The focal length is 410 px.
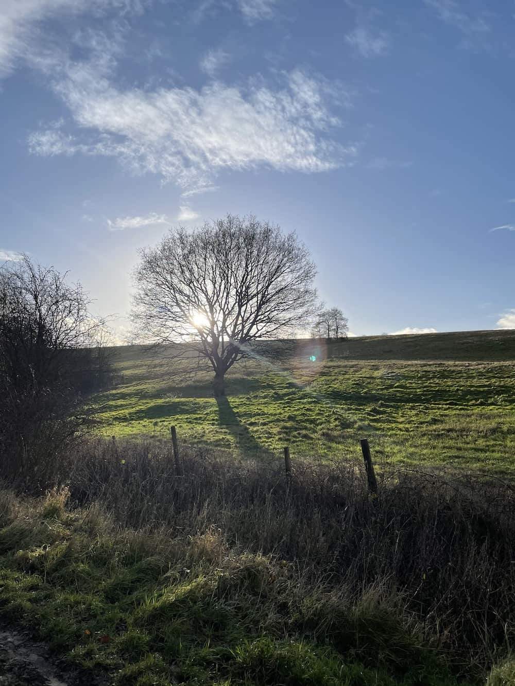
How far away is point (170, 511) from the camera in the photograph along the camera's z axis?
7.27 meters

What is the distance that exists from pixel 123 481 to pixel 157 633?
605 centimetres

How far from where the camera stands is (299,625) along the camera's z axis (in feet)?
13.7

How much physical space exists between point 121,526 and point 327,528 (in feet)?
11.1

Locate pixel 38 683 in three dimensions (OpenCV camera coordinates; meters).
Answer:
(-1.67, 2.61, 3.12)

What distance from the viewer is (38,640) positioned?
3605 mm

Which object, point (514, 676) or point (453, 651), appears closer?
point (514, 676)

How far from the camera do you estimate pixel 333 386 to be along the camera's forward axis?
98.5 ft

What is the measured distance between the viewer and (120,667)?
337cm

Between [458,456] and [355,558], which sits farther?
[458,456]

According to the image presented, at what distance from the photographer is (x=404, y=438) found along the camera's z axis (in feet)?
54.8

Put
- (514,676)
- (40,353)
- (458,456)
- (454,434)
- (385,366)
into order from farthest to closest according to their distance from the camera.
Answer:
(385,366), (454,434), (458,456), (40,353), (514,676)

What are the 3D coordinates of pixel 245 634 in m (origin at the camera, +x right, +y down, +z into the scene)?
(-0.11, 2.77, 3.88)

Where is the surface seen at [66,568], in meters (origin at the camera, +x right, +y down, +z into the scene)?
(-2.23, 2.64, 4.76)

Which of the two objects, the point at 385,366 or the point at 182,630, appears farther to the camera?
the point at 385,366

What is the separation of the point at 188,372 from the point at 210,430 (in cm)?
1456

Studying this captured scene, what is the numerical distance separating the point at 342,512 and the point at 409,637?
304 cm

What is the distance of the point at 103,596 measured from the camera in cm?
432

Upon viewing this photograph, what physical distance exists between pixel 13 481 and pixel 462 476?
31.1 ft

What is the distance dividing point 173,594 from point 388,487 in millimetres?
5032

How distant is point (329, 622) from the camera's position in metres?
4.18

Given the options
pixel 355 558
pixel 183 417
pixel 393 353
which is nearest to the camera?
pixel 355 558

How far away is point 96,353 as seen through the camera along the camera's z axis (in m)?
18.4
